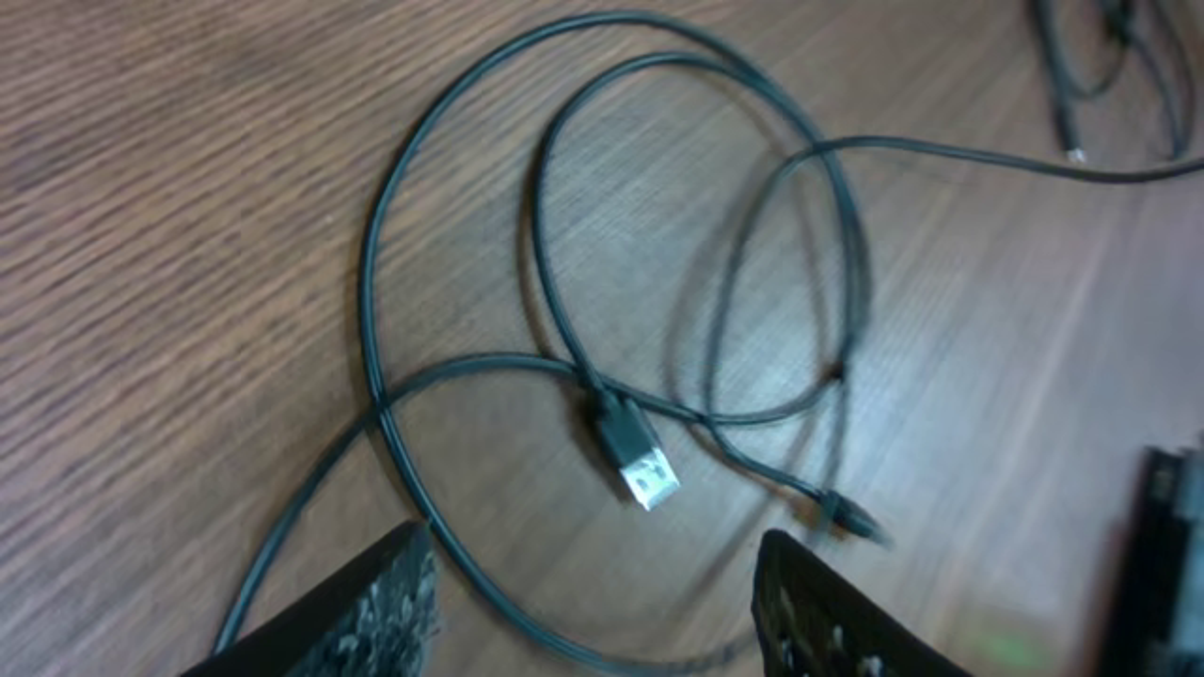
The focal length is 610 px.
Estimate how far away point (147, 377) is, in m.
0.119
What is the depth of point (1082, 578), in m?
0.303
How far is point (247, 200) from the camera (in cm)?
13.1
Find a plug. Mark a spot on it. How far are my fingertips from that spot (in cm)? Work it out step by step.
Where the fingertips would meet: pixel (597, 555), depth: about 9.5 cm
Plug: pixel (625, 431), depth: about 16.5 cm
Ahead = object depth - fingertip depth = 16.5 - 9.5 = 7.0 cm
Right of the fingertips: about 0.7 cm
Down from the fingertips: about -0.9 cm
Straight-line distance = sqrt(ahead^2 + right^2 + down^2) = sqrt(7.0^2 + 0.7^2 + (-0.9)^2) = 7.1 cm
